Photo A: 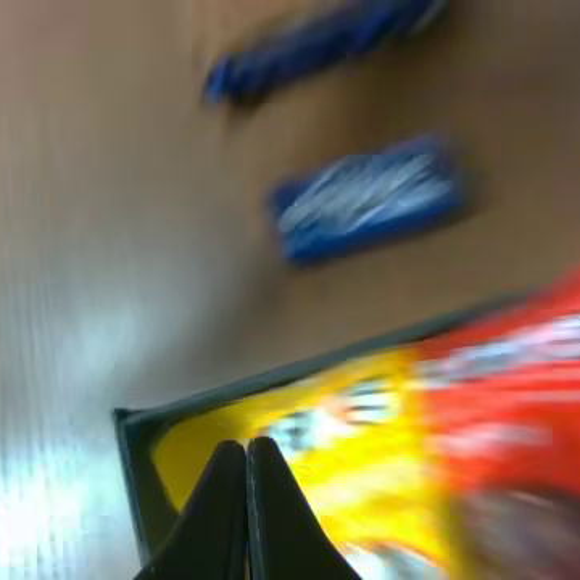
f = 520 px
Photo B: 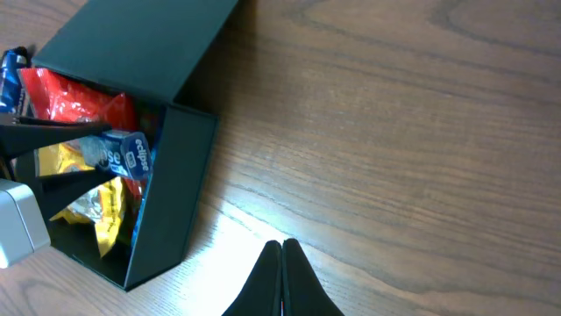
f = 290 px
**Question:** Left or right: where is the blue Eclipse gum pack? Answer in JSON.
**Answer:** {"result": "left"}

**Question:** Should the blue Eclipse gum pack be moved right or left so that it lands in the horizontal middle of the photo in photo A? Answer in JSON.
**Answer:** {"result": "left"}

